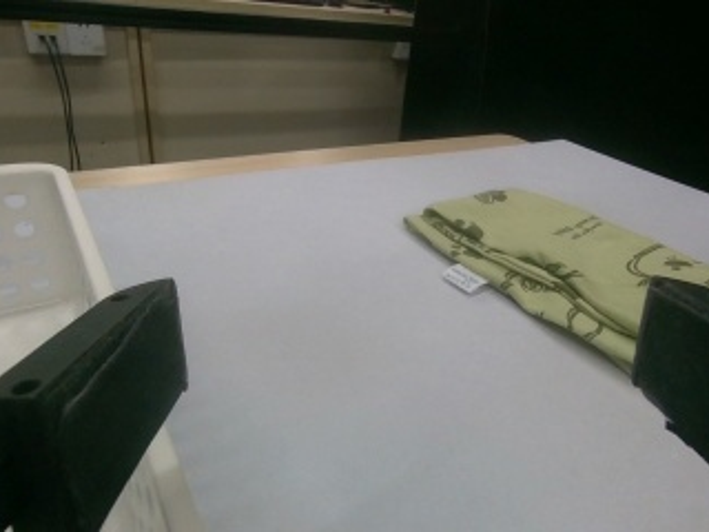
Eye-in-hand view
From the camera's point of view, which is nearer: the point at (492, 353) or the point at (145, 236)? point at (492, 353)
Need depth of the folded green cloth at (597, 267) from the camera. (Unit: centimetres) 31.3
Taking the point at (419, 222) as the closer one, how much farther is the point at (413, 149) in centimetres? 24.3
